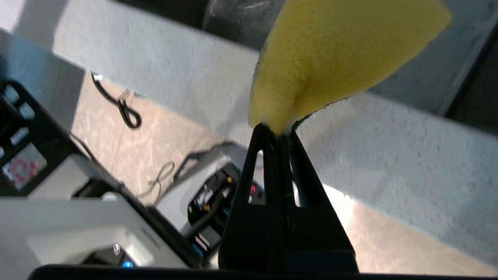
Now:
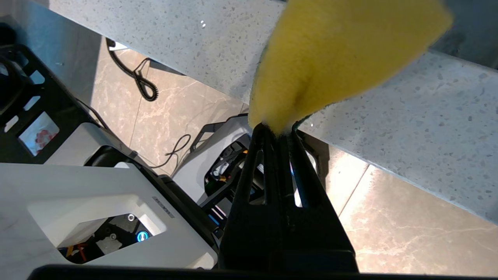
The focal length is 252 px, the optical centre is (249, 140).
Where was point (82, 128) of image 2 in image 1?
[70, 160]
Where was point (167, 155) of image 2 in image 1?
[150, 183]
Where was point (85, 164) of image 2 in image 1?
[73, 195]
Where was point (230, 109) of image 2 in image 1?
[214, 138]
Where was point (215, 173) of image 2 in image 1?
[199, 202]
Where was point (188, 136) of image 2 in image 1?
[172, 164]
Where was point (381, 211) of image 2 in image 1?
[362, 236]
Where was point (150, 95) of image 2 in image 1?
[133, 122]
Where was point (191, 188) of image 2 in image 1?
[174, 217]
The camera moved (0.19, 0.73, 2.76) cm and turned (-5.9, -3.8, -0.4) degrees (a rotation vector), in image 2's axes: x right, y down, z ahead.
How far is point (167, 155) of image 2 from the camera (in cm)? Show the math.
In image 1: (150, 183)
Lens distortion: small
With the camera's turn undone = (150, 183) rotated by (5.9, 3.8, 0.4) degrees = (170, 155)
Disparity in x = 170 - 167 = 3 px, too small to triangulate
Depth ≈ 142.6 cm
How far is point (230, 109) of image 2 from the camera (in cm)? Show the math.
In image 1: (214, 138)
Lens distortion: small
With the camera's turn undone = (214, 138) rotated by (5.9, 3.8, 0.4) degrees = (231, 112)
Disparity in y = 112 - 109 = 3 px, too small to triangulate
Depth ≈ 121.9 cm
